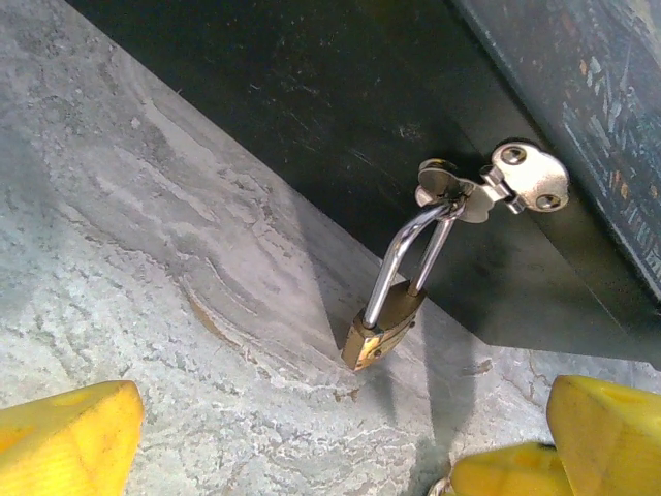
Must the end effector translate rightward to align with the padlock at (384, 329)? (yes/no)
Yes.

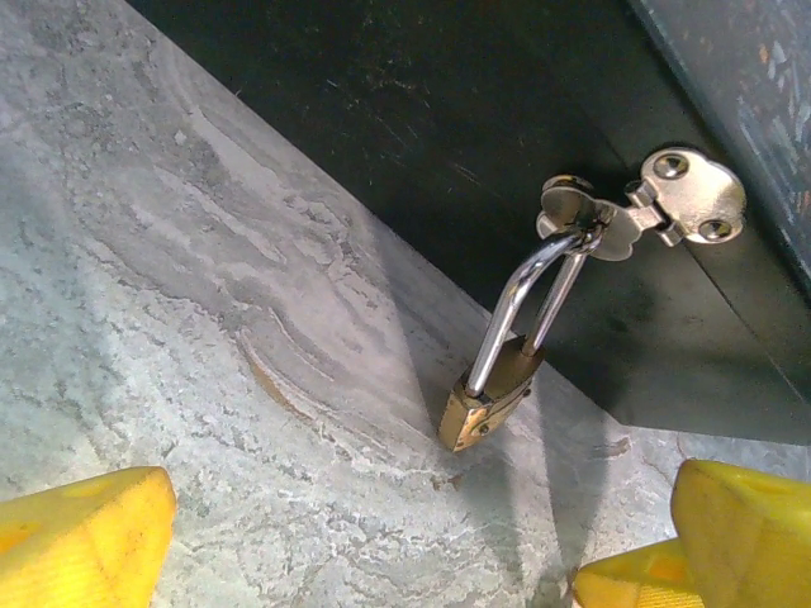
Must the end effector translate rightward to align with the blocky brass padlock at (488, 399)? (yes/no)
Yes.

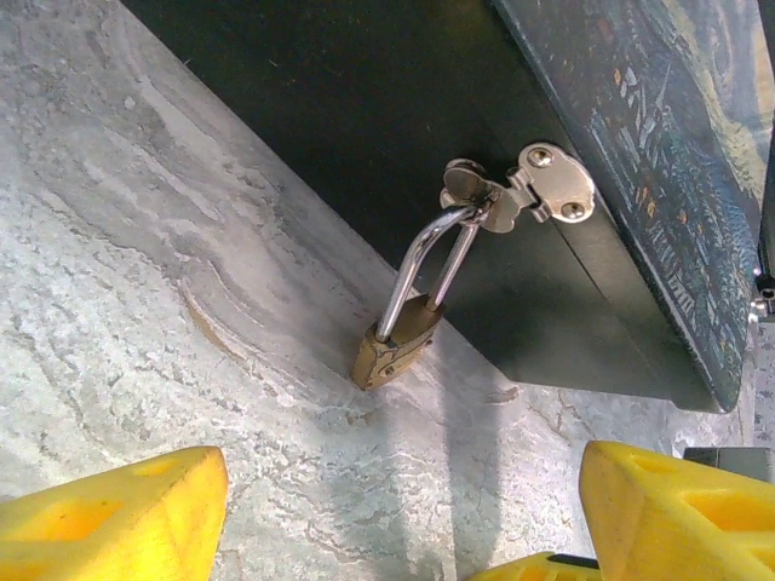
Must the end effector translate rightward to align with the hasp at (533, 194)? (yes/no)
Yes.

